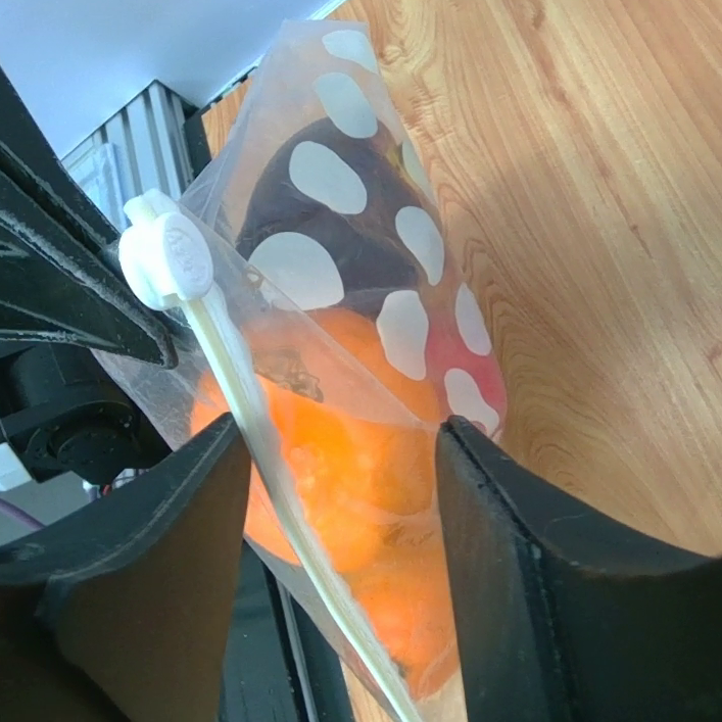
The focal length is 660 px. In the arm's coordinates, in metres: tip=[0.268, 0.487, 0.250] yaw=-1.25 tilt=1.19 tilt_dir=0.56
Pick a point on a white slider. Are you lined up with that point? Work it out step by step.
White slider: pixel (170, 260)
Going straight down, the gripper lands at: (571, 477)
Offset right in the picture ≈ -0.009 m
Offset up in the picture ≈ 0.026 m
Picture right, in the arm's axes = (cos(yaw), sin(yaw)) = (cos(-1.25), sin(-1.25)) = (0.315, -0.949)
Picture up, in the arm's axes = (-sin(yaw), cos(yaw)) = (0.949, 0.315)
Move = offset right × picture right + offset up × picture up = -0.009 × (0.315, -0.949) + 0.026 × (0.949, 0.315) = (0.022, 0.017) m
Target = tip + move = (0.268, 0.487) + (0.022, 0.017) = (0.290, 0.504) m
Length of the move = √(0.022² + 0.017²) = 0.028 m
Lined up (within 0.02 m)? 0.028 ≥ 0.02, so no
